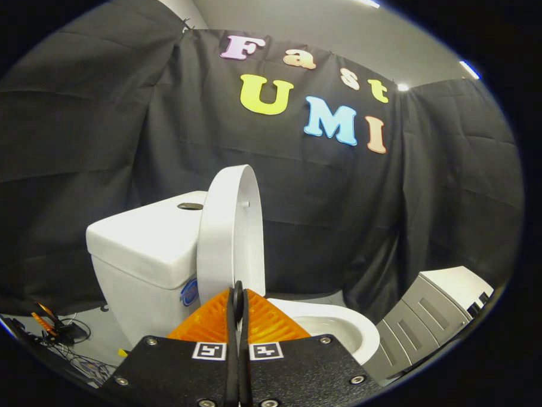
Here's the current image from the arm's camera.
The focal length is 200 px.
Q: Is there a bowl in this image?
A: Yes
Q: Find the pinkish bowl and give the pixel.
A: I don't see the pinkish bowl anywhere in the frame.
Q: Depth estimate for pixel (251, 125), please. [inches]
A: That's 38.0 inches.
